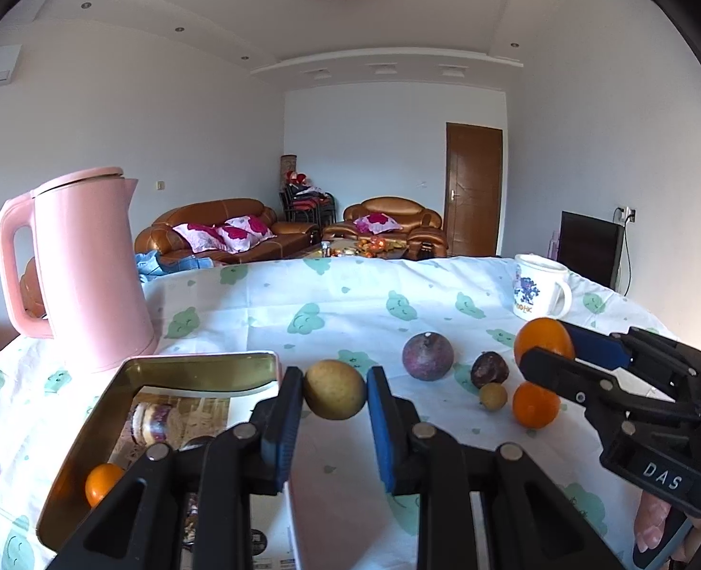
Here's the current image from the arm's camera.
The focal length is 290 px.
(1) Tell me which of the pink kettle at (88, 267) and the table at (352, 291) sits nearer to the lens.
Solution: The pink kettle, by the look of it.
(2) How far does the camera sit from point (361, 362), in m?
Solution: 0.3 m, roughly.
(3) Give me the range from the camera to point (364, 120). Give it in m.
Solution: Its depth is about 4.0 m.
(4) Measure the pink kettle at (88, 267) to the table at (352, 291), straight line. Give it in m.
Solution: approx 0.4 m
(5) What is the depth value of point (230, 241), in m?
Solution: It's 2.5 m away.
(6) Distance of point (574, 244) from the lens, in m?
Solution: Looks like 1.5 m.
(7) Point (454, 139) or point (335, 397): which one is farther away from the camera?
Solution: Farther: point (454, 139)
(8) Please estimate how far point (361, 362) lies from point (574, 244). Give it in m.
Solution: Around 1.9 m, point to point.
